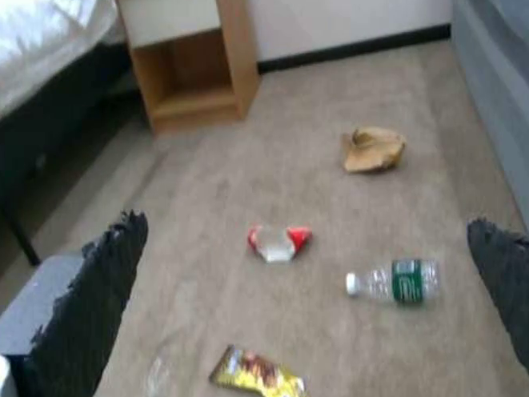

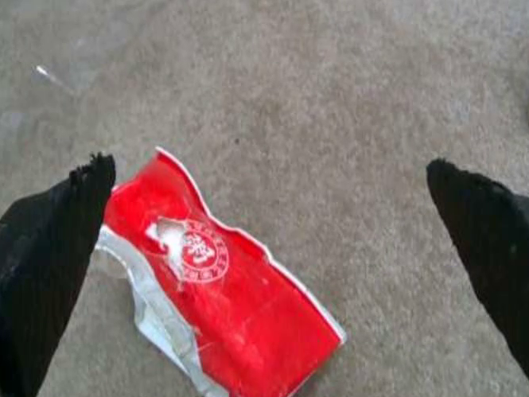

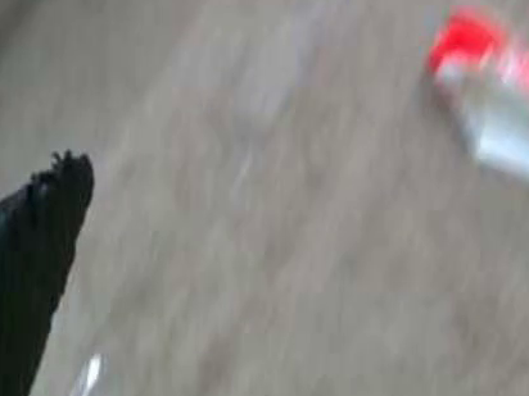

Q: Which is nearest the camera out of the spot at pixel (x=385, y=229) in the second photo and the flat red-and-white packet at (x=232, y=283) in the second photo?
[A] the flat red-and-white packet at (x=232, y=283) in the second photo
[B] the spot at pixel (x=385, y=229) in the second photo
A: A
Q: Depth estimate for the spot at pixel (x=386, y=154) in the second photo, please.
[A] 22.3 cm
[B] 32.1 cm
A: B
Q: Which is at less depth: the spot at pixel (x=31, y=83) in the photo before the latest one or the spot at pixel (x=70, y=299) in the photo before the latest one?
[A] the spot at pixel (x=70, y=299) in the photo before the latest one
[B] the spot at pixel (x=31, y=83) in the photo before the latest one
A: A
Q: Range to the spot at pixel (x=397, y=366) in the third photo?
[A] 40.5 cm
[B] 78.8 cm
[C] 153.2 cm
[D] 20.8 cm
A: A
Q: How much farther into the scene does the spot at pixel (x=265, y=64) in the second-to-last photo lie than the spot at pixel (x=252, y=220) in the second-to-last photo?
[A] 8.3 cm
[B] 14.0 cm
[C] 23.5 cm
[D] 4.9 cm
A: A
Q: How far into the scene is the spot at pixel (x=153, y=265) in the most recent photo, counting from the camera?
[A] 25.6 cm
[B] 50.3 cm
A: B
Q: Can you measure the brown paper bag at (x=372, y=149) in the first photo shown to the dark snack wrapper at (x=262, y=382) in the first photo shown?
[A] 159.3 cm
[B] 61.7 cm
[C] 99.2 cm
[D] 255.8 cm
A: B
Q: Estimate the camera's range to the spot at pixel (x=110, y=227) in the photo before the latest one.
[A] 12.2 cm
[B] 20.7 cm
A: B
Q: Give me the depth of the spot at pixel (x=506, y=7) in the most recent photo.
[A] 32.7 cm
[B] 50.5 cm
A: B
